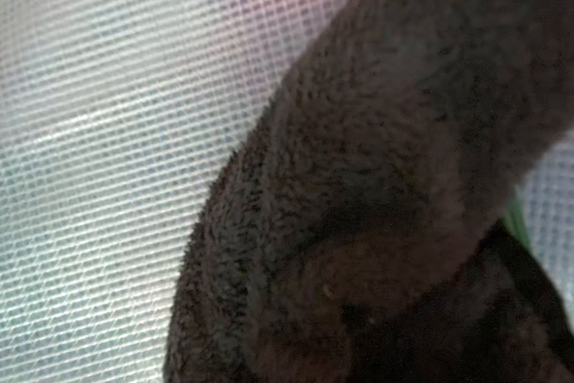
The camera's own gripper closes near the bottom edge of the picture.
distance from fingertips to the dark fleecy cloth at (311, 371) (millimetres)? The gap is 27 mm.
